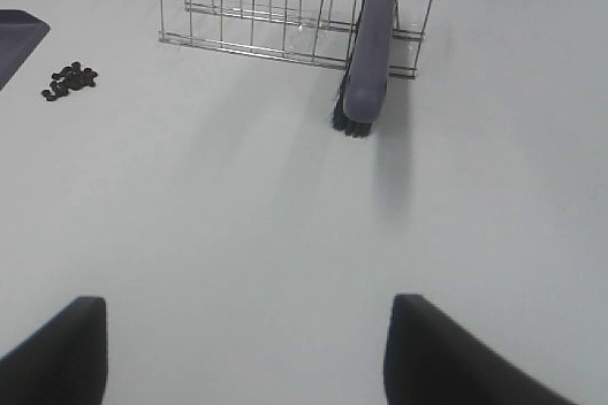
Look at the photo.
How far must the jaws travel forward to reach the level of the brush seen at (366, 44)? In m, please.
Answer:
0.382 m
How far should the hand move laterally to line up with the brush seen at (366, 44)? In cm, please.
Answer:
10.7 cm to the right
